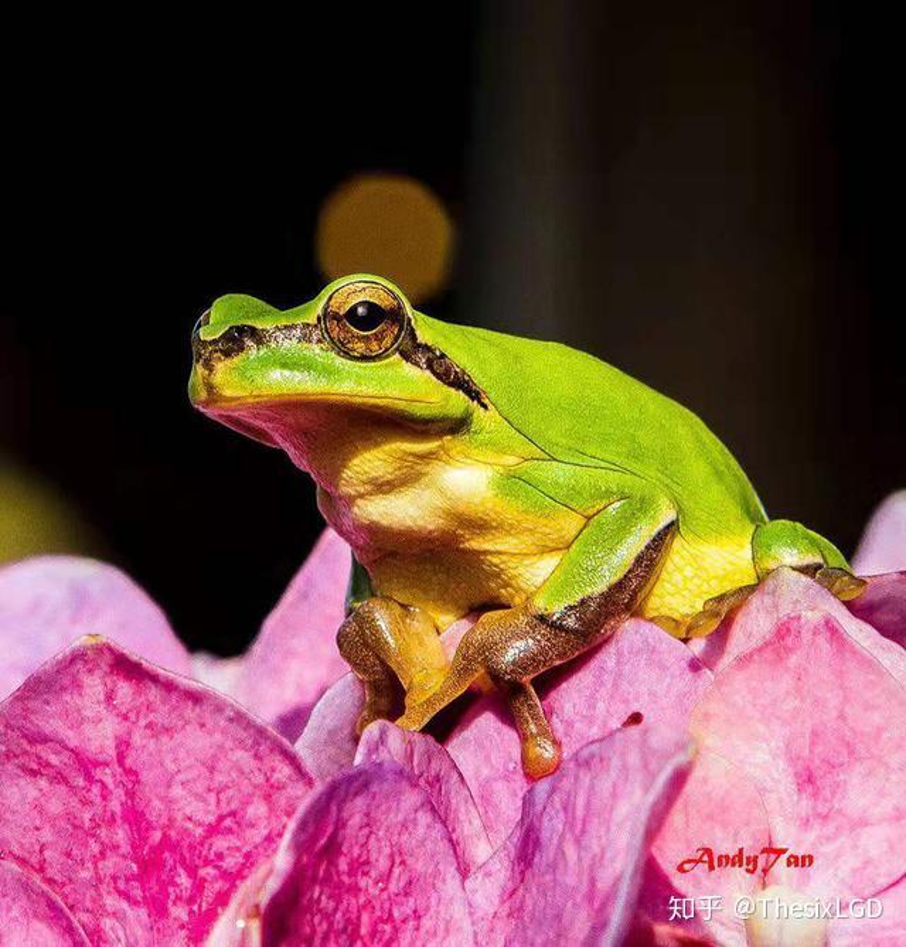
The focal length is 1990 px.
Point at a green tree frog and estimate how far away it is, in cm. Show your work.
Location: (490, 496)
Opposite edges: (196, 354), (841, 598)
Apparent size = sqrt((841 - 196)^2 + (598 - 354)^2) = 690 px
True size ≈ 3.7 cm
Distance from the camera = focal length * true size / apparent size = 1990 * 3.7 / 690 = 10.7 cm
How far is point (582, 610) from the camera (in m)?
0.100
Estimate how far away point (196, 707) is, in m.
0.087
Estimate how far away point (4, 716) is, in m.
0.086
